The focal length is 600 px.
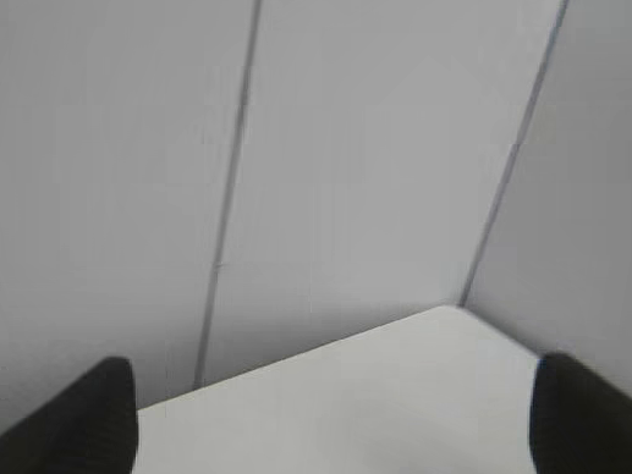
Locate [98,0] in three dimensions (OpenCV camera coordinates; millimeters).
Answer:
(-135, -147, 375)

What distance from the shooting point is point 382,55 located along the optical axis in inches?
21.57

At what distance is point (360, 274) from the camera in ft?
2.27

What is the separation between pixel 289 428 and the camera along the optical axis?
54.7cm

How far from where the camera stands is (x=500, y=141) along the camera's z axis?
741 mm

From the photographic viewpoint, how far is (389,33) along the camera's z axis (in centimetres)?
54.0

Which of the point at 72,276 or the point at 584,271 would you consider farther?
the point at 584,271

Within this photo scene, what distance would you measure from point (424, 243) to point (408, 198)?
0.09 metres

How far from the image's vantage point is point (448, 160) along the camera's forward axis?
69.0 centimetres

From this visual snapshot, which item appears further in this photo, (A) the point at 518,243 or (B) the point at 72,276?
(A) the point at 518,243

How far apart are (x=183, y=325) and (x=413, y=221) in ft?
0.98

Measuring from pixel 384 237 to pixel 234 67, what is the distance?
0.30 meters

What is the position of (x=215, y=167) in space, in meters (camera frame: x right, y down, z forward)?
(-0.082, -0.057, 0.492)

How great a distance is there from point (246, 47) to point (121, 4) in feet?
0.33

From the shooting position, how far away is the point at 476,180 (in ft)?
2.45

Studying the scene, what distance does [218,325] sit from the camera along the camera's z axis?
23.10 inches

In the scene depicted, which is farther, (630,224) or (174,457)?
(630,224)

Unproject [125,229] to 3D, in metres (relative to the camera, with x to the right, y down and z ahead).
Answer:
(-0.147, -0.006, 0.466)

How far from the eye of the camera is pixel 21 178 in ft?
1.30

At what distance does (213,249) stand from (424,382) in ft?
0.93

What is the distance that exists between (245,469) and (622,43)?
59.5 cm
